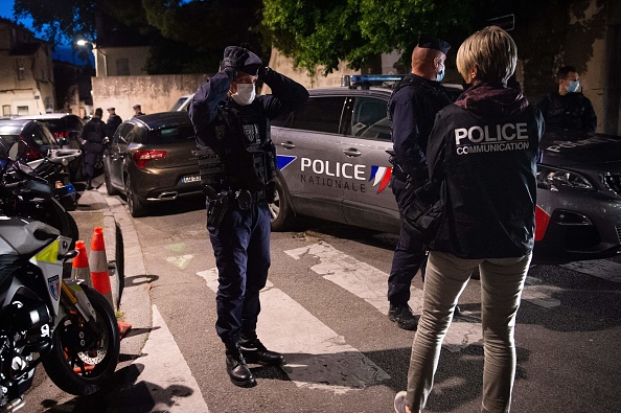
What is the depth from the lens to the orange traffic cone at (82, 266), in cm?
446.9
